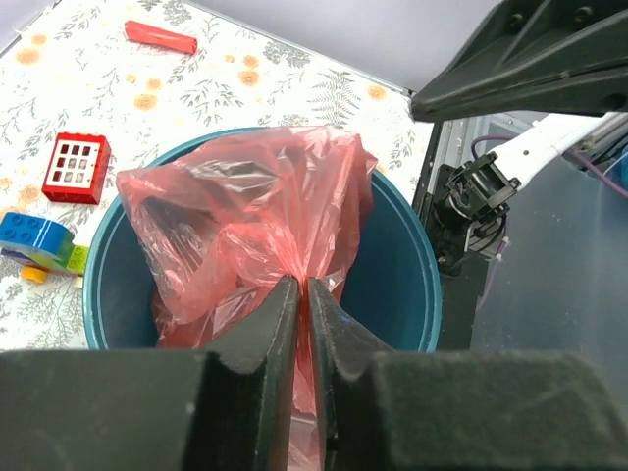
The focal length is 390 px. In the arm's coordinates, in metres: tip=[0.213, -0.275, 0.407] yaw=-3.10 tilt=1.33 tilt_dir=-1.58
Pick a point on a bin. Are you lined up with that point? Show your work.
Bin: pixel (417, 264)
Spot straight below the gripper: (302, 285)
Error right in the image ≈ 0.114 m
Error up in the image ≈ 0.064 m
Image right, in the arm's axes = (cos(yaw), sin(yaw)) = (cos(-3.10), sin(-3.10)) = (-0.999, -0.042)
Image up, in the arm's axes = (-sin(yaw), cos(yaw)) = (0.042, -0.999)
Move = error right · image right + error up · image up = 0.114 · (-0.999, -0.042) + 0.064 · (0.042, -0.999) = (-0.111, -0.069) m
Target = tip + move = (0.213, -0.275) + (-0.111, -0.069) = (0.102, -0.344) m
Length of the move = √((-0.111)² + (-0.069)²) = 0.131 m
Lined up (within 0.02 m)? 0.131 ≥ 0.02, so no
